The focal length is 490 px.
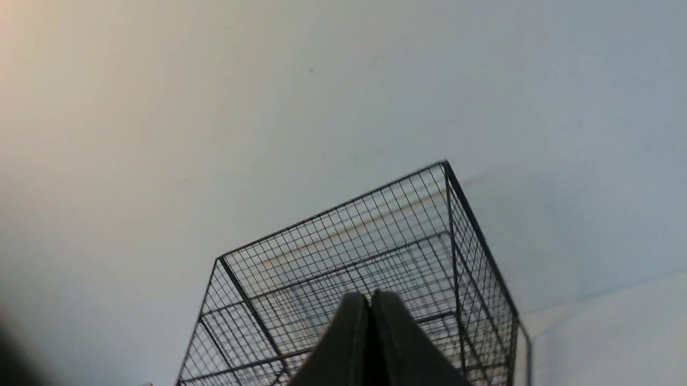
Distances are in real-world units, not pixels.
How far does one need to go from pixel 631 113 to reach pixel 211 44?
1.661 ft

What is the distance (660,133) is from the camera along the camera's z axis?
0.531 m

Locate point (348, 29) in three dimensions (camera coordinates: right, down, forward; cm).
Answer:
(-0.6, -20.5, 57.9)

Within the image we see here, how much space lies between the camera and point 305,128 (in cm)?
64.6

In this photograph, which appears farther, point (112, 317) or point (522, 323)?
point (112, 317)

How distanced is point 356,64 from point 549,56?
21.9 centimetres

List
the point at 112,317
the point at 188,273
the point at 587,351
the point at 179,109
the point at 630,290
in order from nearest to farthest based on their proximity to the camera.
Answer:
1. the point at 587,351
2. the point at 630,290
3. the point at 179,109
4. the point at 188,273
5. the point at 112,317

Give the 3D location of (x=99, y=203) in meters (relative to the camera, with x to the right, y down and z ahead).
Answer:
(-0.416, 0.003, 0.801)

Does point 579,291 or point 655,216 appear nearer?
point 655,216

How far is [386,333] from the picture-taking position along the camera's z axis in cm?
9.3

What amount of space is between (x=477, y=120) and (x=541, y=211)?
0.459ft

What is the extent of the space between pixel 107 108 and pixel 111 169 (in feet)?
0.333

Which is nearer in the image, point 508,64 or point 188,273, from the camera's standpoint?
point 508,64

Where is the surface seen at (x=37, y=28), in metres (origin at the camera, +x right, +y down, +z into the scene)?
(-0.440, -0.242, 0.678)

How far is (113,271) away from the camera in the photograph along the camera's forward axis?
85.0 cm

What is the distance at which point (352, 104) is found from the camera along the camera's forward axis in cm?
61.7

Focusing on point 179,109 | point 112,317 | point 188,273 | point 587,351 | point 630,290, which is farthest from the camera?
point 112,317

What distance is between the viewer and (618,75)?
52.1 cm

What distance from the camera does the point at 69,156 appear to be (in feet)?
2.536

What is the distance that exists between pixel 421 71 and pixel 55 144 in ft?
1.921

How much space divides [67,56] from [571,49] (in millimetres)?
657

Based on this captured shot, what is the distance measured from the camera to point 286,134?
2.157ft

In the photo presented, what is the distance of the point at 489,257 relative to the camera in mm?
572
